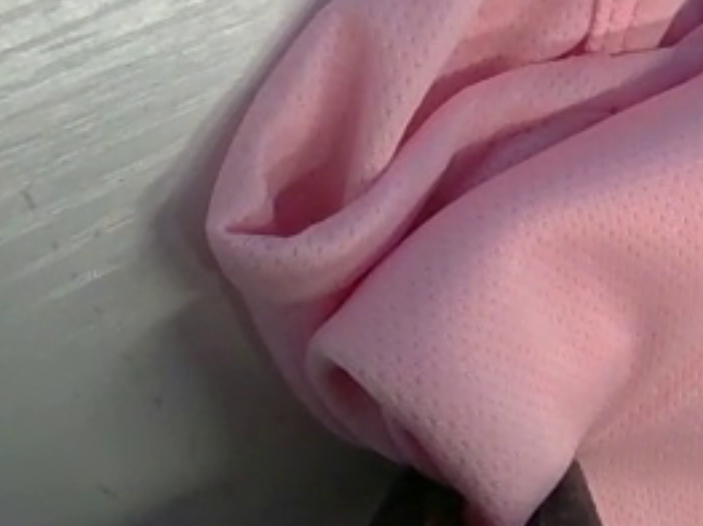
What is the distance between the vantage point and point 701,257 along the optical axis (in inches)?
4.71

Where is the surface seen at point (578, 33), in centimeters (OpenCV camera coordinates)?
(2.8, -2.8, 12.7)

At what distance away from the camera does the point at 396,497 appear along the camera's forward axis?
11.8 cm

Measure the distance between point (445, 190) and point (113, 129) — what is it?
1.50 inches

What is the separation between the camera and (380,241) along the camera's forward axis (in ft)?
0.368

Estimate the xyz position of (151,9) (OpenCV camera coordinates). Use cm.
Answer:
(-1.7, -2.1, 9.5)

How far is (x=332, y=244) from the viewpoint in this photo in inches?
4.25

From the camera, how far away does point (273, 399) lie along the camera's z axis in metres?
0.122

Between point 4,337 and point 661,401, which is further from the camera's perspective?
point 661,401

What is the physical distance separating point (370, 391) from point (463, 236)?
1.9 centimetres

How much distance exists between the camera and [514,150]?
0.123 metres

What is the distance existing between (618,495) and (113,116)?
8.4 centimetres

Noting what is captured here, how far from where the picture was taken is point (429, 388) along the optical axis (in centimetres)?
10.7

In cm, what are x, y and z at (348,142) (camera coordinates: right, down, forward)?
(0.0, -1.2, 11.1)

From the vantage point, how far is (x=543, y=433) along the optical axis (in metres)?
0.112

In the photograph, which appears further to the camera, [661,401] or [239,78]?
[661,401]

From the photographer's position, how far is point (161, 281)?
10.6cm

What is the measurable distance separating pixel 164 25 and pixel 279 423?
0.159 ft

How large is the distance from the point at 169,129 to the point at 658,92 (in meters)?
0.065
